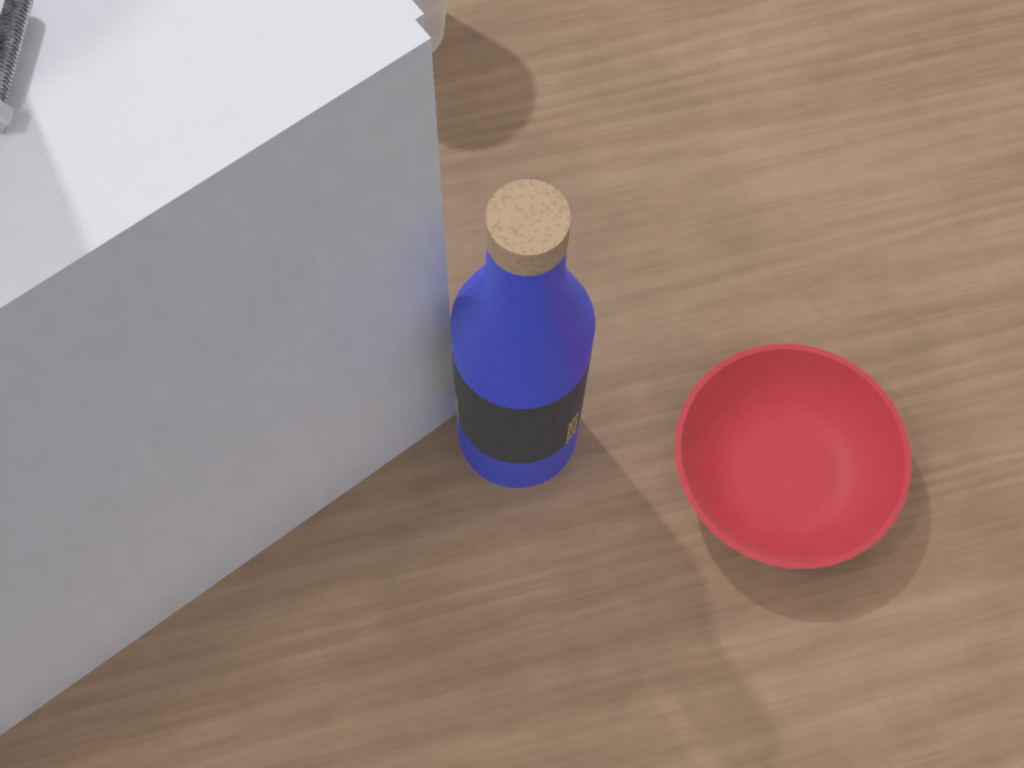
far object the bottle at pixel x=521, y=342 vs the spot at pixel x=686, y=193: The spot at pixel x=686, y=193
the bowl at pixel x=793, y=456 distance from lens: 71 cm
camera-nearest of the spot at pixel x=94, y=160 and the spot at pixel x=521, y=447: The spot at pixel x=94, y=160
